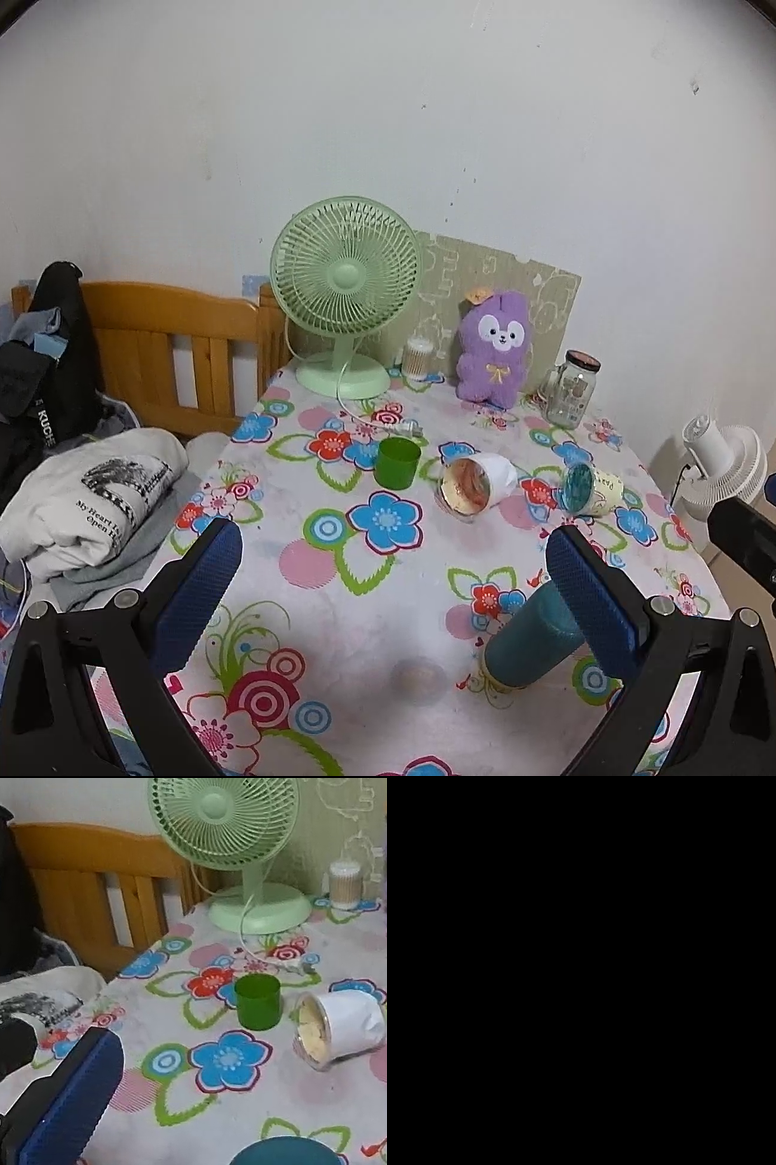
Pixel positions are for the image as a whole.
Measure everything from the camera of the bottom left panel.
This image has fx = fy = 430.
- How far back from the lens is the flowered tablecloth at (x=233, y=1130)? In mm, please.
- Estimated at 373 mm.
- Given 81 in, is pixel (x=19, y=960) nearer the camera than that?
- yes
